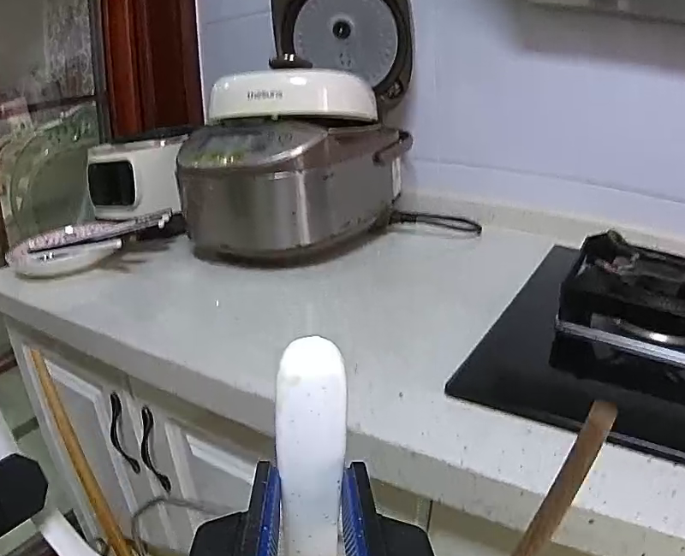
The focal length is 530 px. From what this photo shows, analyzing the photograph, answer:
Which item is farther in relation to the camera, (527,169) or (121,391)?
(527,169)

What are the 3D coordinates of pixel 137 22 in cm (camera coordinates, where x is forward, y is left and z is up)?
(103.7, 44.6, 59.6)

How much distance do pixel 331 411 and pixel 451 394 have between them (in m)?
0.295

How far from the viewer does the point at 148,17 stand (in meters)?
1.051

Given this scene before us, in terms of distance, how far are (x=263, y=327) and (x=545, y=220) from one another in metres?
0.515

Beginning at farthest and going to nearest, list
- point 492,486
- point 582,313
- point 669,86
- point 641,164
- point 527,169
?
point 527,169
point 641,164
point 669,86
point 582,313
point 492,486

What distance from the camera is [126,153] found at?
782mm

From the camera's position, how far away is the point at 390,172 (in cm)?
76.0

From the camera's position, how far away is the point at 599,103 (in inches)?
28.00

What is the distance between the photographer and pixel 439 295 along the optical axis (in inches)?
22.90

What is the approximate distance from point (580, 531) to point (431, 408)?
14.5cm

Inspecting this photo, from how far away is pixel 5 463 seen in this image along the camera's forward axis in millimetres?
118

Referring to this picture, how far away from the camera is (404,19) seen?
0.771m

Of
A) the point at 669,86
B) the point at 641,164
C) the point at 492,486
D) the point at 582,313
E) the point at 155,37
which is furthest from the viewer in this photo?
the point at 155,37

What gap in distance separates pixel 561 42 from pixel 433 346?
0.556 m

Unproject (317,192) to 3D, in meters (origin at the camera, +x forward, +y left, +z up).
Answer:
(0.653, 0.030, 0.107)

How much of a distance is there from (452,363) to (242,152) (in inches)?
14.21

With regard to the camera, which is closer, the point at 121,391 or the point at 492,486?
the point at 492,486

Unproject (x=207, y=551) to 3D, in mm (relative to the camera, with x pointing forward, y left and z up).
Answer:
(80, 23, -47)

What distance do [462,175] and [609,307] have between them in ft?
1.552

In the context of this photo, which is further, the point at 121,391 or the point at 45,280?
the point at 45,280

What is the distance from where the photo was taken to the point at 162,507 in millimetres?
650

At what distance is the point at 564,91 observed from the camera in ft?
2.418
